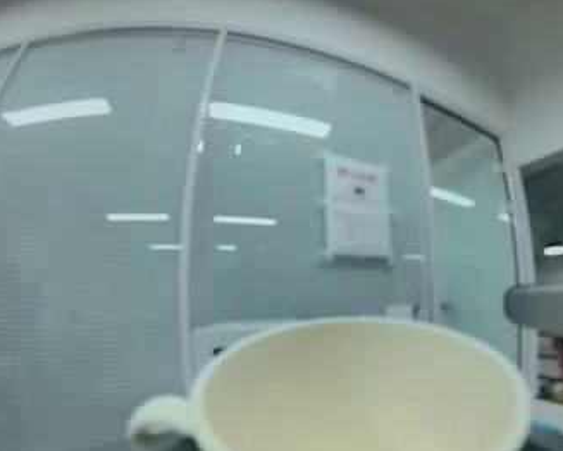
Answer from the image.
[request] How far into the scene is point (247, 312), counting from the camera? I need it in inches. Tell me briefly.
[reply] The distance between the lens and point (247, 312) is 35.0 inches.
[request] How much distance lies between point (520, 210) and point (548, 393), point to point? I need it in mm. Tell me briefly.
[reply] The estimated distance from point (548, 393) to point (520, 210) is 1462 millimetres.
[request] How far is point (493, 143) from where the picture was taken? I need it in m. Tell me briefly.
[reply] From the lens, point (493, 143) is about 1.613 metres away.
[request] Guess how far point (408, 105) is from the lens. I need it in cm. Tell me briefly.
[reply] Along the camera's viewing axis, point (408, 105) is 137.3 centimetres out.
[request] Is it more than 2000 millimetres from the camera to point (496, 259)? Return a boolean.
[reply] false
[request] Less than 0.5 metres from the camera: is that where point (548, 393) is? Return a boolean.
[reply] false
